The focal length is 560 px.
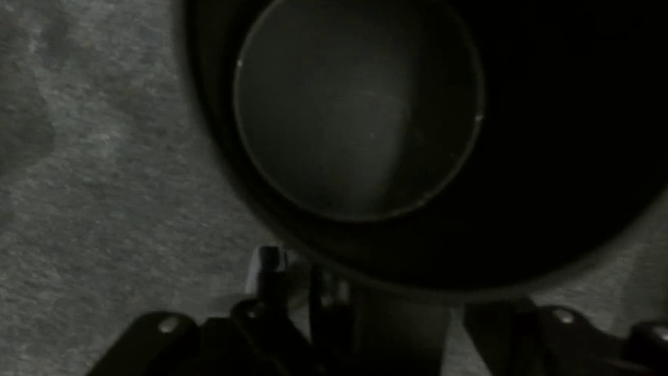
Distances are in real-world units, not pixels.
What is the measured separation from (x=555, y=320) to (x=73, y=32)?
0.158m

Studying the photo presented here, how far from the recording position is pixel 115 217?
175 millimetres

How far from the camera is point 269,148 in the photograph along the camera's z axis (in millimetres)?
164

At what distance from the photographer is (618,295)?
0.667ft

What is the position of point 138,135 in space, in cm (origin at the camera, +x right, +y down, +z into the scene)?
(-6.3, -1.7, 17.5)

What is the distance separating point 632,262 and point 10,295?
210 mm

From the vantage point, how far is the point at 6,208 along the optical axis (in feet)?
0.557

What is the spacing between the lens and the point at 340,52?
0.170m

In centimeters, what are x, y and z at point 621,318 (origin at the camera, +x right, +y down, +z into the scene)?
(9.9, 4.6, 20.4)

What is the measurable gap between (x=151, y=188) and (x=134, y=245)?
20mm

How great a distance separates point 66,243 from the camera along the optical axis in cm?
17.3

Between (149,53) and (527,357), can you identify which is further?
(149,53)

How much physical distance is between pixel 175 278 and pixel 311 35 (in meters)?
0.087

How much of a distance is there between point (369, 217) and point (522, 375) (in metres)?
0.062

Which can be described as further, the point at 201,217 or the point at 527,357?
the point at 201,217

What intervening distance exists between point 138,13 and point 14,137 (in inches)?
2.18

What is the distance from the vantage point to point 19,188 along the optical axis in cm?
17.0

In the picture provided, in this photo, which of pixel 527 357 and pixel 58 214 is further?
pixel 58 214

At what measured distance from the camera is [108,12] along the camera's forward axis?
0.173 metres

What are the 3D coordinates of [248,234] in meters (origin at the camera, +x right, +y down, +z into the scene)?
(-0.028, 0.015, 0.181)

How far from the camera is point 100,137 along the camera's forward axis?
0.569 ft
